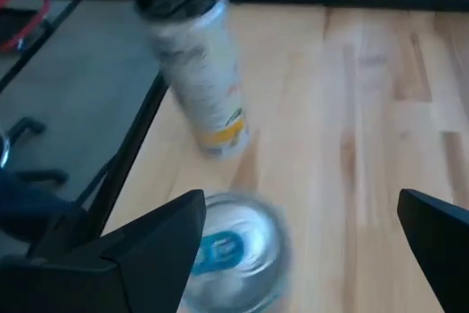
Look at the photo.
In the photo, does the can seen at <184, 13> appear to the left of the hand? True or false?
true

Along the gripper's forward direction, how far do the fingertips have left to the can seen at <184, 13> (mm)?
103

